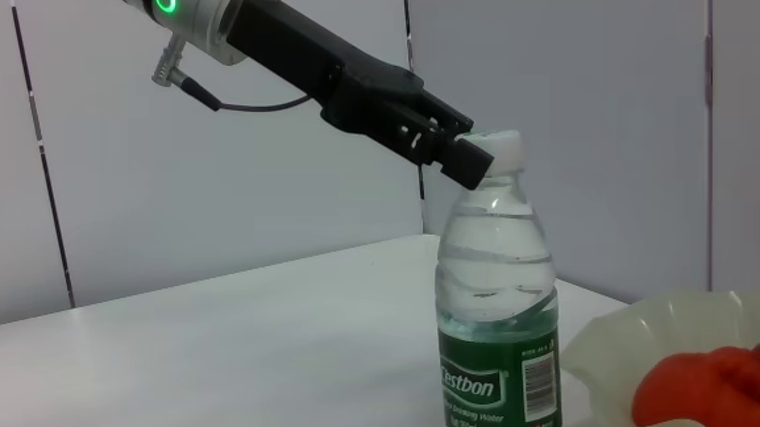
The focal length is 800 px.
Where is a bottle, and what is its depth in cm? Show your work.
Pixel: (494, 276)
Endpoints: (437, 319), (558, 310)
Size in the image = √((558 − 437)² + (319 − 310)²) = 121 px
True size ≈ 5.7 cm
Distance from the camera = focal length × true size / size in the image = 800 × 5.7 / 121 = 37.7 cm
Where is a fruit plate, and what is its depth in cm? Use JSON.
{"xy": [626, 341], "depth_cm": 46.2}
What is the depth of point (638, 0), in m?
0.588
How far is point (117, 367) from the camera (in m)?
0.642
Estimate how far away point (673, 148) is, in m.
0.587
